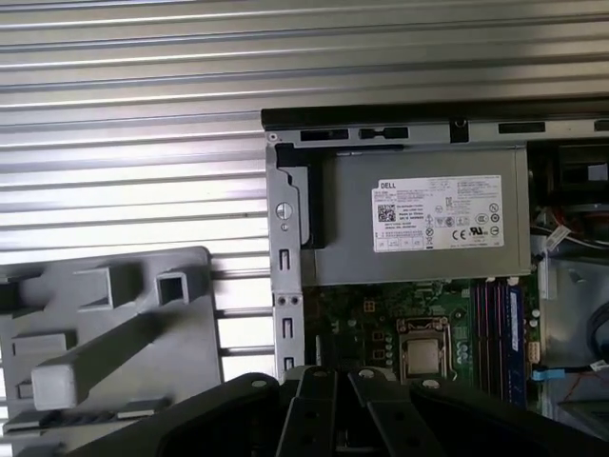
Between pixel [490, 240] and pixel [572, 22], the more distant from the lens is pixel [572, 22].
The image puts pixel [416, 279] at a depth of 22.3 cm.
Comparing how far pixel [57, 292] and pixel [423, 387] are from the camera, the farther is pixel [57, 292].
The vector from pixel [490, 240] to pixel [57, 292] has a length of 39.4 cm.
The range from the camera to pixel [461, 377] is 36.9 cm.
